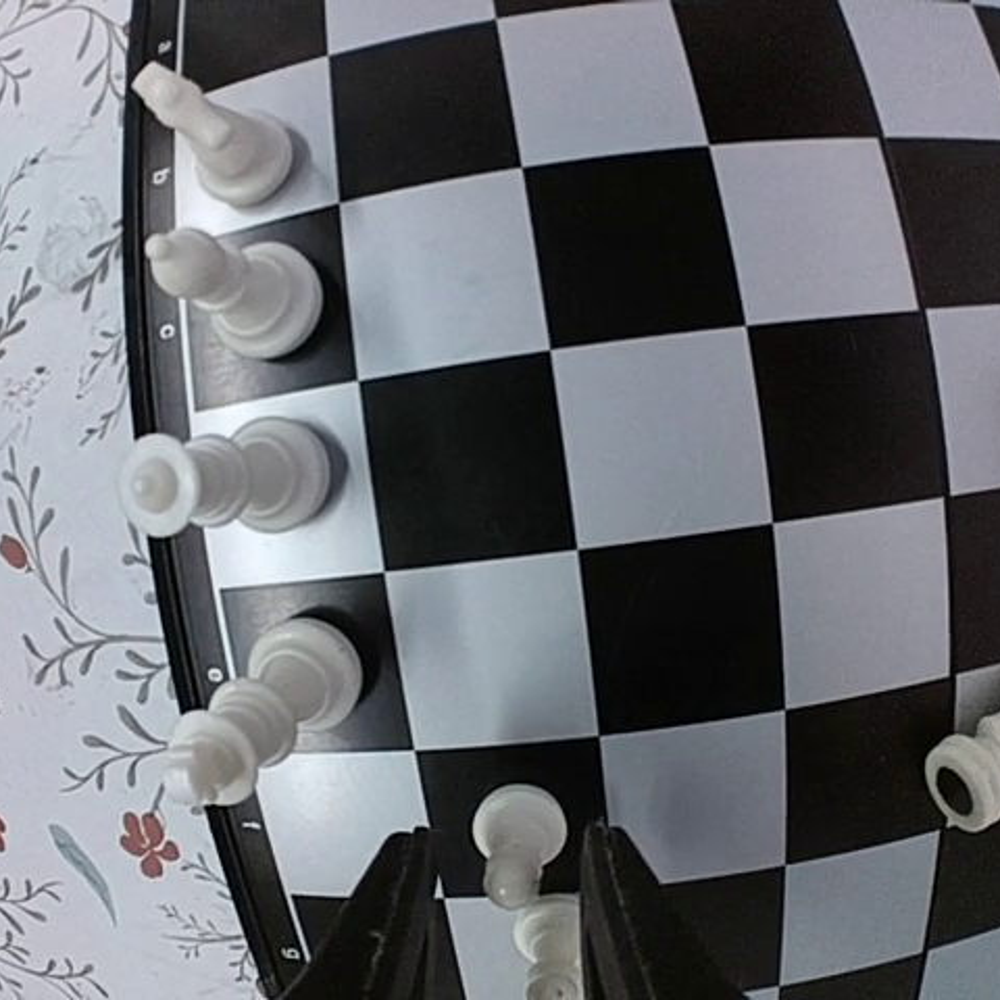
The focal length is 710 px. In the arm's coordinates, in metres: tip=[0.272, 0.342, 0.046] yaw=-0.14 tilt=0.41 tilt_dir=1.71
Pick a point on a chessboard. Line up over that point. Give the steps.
Chessboard: pixel (715, 292)
Going straight down, the gripper lands at: (510, 831)
Gap right in the picture ≈ 0.033 m
Gap up in the picture ≈ 0.083 m
Picture right, in the arm's axes = (cos(yaw), sin(yaw)) = (cos(-0.14), sin(-0.14)) = (0.990, -0.140)
Picture up, in the arm's axes = (-sin(yaw), cos(yaw)) = (0.140, 0.990)
Move = gap right * picture right + gap up * picture up = 0.033 * (0.990, -0.140) + 0.083 * (0.140, 0.990) = (0.044, 0.078) m
Target = tip + move = (0.272, 0.342) + (0.044, 0.078) = (0.316, 0.420) m
Length of the move = sqrt(0.044^2 + 0.078^2) = 0.090 m
Lined up to begin with (within 0.02 m)? 0.090 >= 0.02, so no
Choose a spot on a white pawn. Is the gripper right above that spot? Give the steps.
White pawn: pixel (263, 292)
Going straight down, the gripper lands at: (510, 831)
Gap right in the picture ≈ -0.037 m
Gap up in the picture ≈ 0.085 m
Picture right, in the arm's axes = (cos(yaw), sin(yaw)) = (cos(-0.14), sin(-0.14)) = (0.990, -0.140)
Picture up, in the arm's axes = (-sin(yaw), cos(yaw)) = (0.140, 0.990)
Move = gap right * picture right + gap up * picture up = -0.037 * (0.990, -0.140) + 0.085 * (0.140, 0.990) = (-0.025, 0.089) m
Target = tip + move = (0.272, 0.342) + (-0.025, 0.089) = (0.247, 0.431) m
Length of the move = sqrt((-0.025)^2 + 0.089^2) = 0.092 m
Lined up (within 0.02 m)? 0.092 >= 0.02, so no
